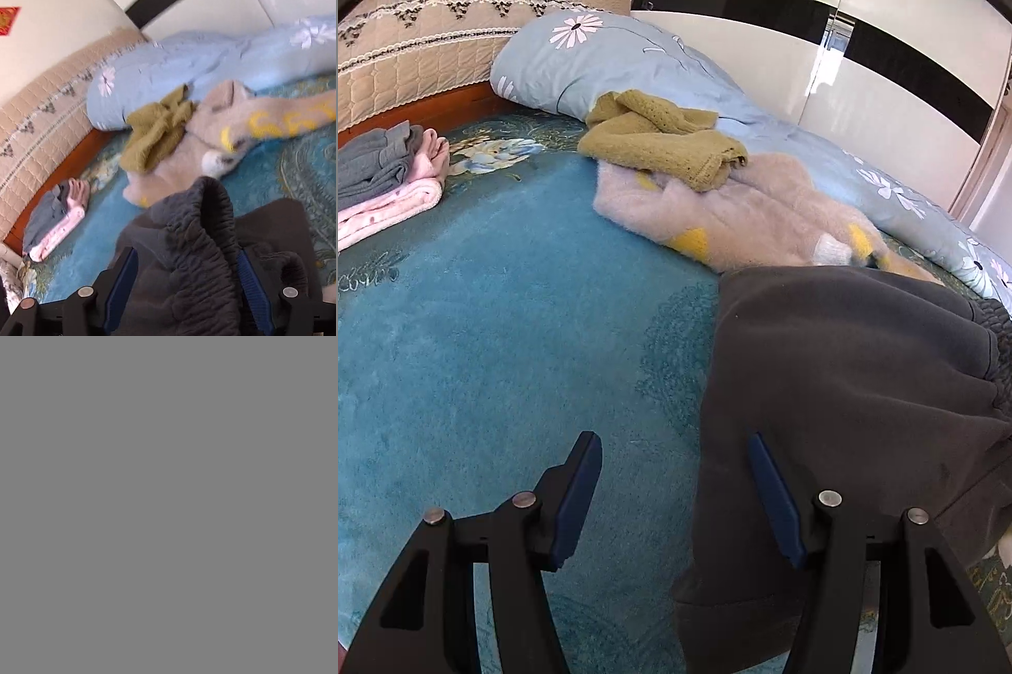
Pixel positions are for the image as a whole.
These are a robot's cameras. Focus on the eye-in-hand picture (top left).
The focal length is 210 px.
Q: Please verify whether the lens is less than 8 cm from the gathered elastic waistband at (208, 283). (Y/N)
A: N
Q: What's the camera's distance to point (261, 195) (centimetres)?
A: 25.1 cm
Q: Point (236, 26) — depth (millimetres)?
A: 1317 mm
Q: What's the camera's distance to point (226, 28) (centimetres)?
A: 136.9 cm
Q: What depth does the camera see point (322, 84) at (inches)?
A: 13.3 in
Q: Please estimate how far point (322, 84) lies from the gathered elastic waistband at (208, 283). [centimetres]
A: 46.3 cm
